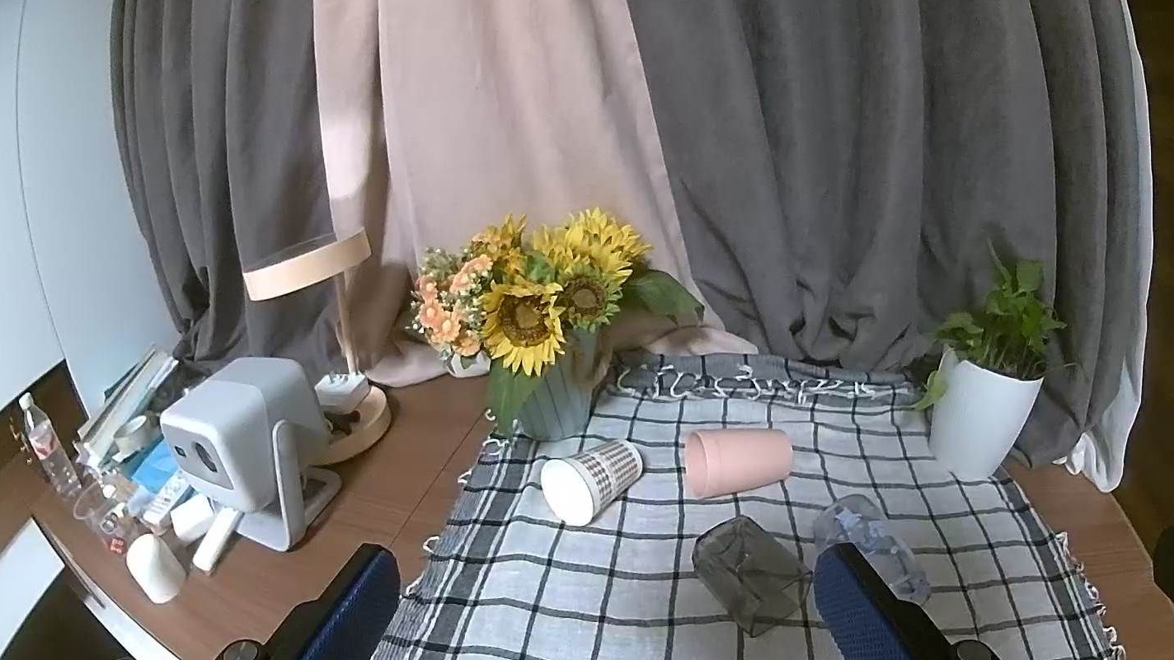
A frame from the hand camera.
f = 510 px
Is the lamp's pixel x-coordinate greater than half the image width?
no
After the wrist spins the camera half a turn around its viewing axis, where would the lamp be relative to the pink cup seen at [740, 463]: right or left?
right
